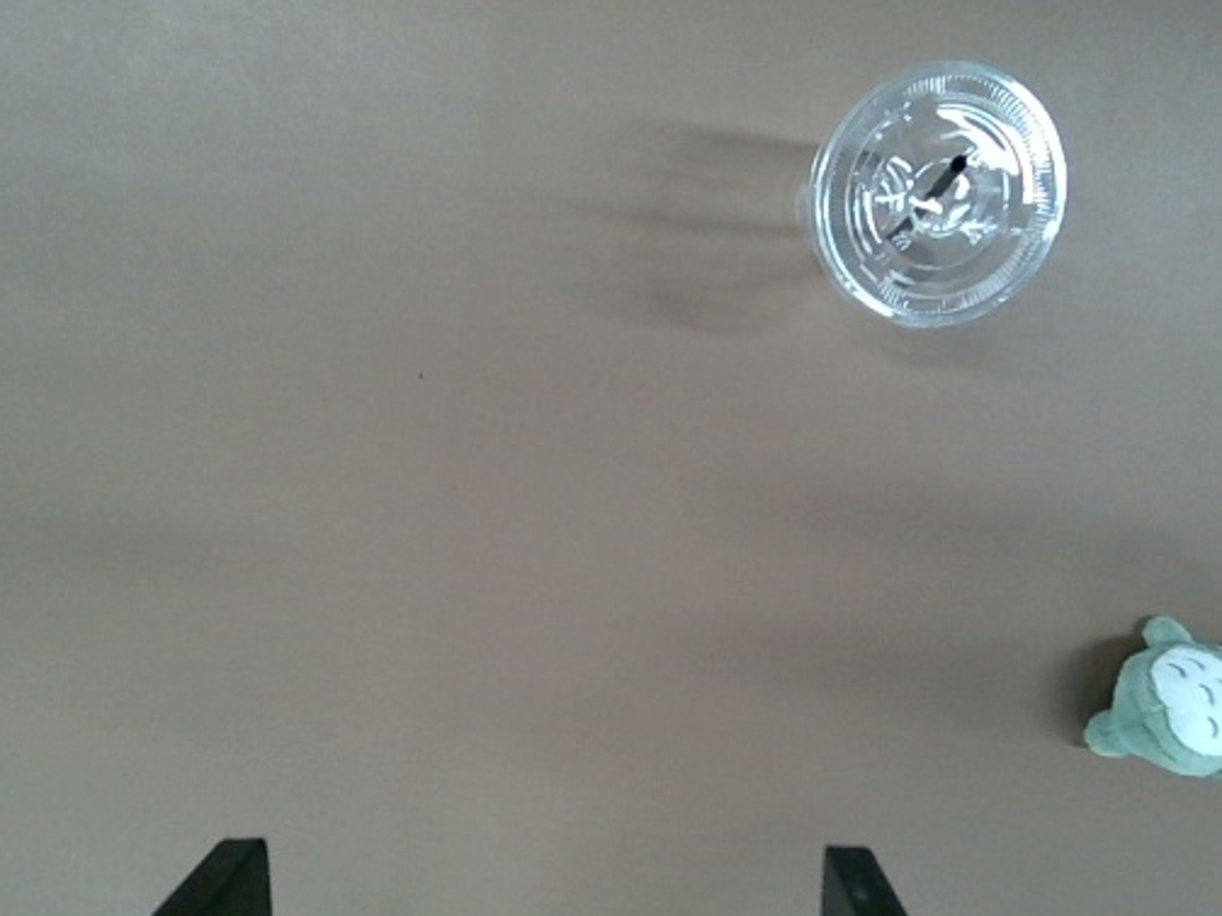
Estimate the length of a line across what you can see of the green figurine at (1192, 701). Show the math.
Real span ≈ 7.6 cm
Opposite edges: (1174, 771), (1208, 644)
Apparent span = √((1208 − 1174)² + (771 − 644)²) = 131 px
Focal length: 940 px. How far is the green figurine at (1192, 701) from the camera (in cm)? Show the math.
Distance from the camera = focal length × real span / apparent span = 940 × 7.6 / 131 = 54.5 cm
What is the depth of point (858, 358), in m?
0.523
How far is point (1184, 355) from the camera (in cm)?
52.4
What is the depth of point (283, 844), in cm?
61.0
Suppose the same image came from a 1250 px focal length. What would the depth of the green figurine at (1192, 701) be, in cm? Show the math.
Distance from the camera = focal length × real span / apparent span = 1250 × 7.6 / 131 = 72.5 cm
